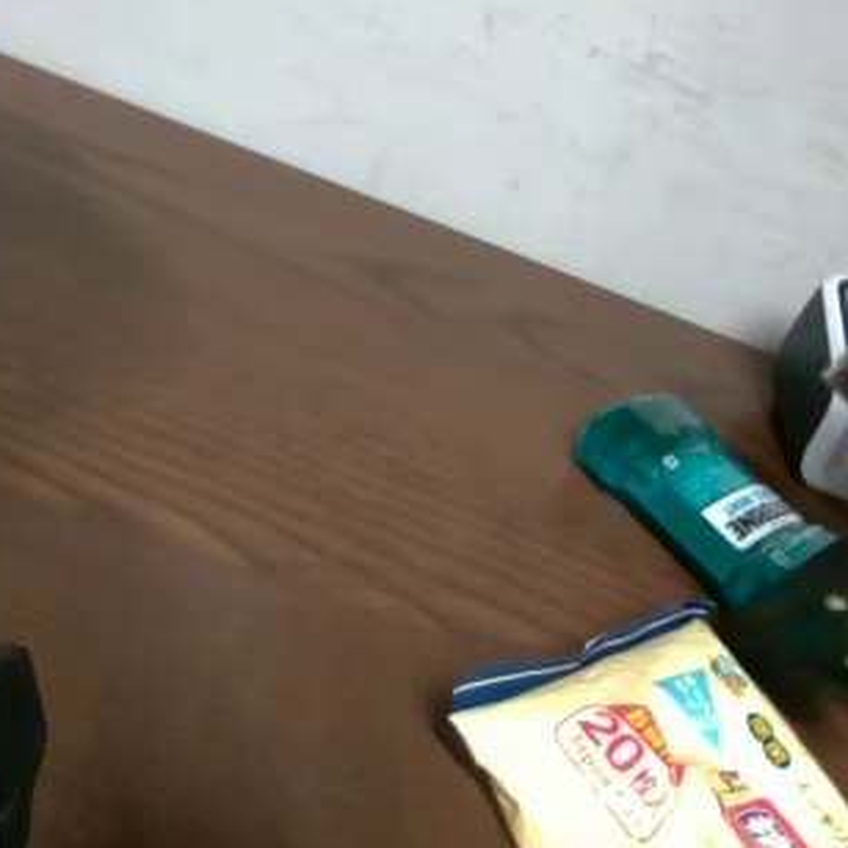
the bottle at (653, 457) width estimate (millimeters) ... 48
